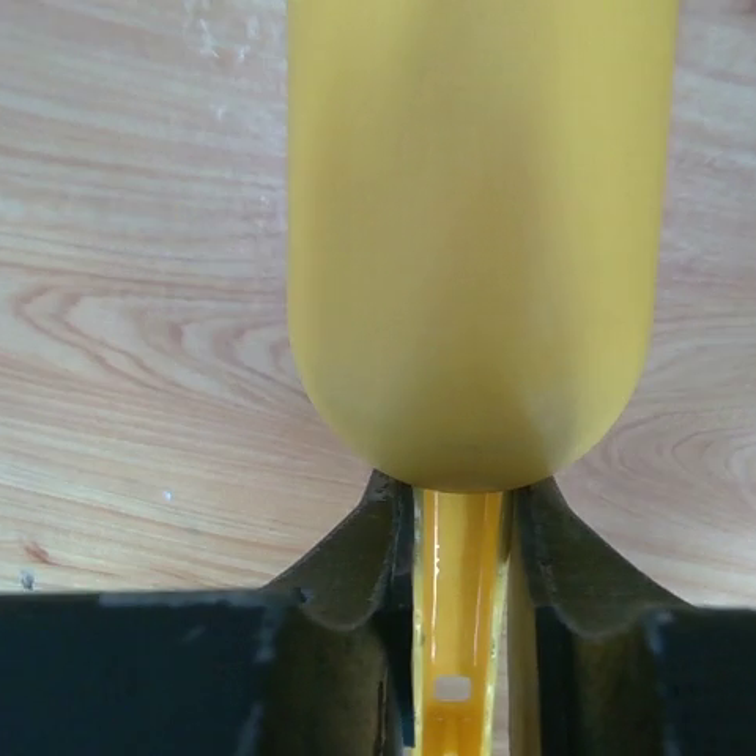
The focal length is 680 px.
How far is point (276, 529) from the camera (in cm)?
17.8
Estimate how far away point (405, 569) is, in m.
0.086
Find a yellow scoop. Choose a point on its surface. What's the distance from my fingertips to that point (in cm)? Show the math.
Where the fingertips would meet: pixel (470, 464), depth ~ 14.9 cm
Yellow scoop: pixel (481, 106), depth ~ 8.4 cm
Forward = object depth - fingertip depth = 8.4 - 14.9 = -6.5 cm
Right of the fingertips ~ 0.2 cm
Down from the fingertips ~ -5.2 cm
Total distance = sqrt(forward**2 + right**2 + down**2) = sqrt((-6.5)**2 + 0.2**2 + (-5.2)**2) = 8.3 cm
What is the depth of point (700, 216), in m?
0.128
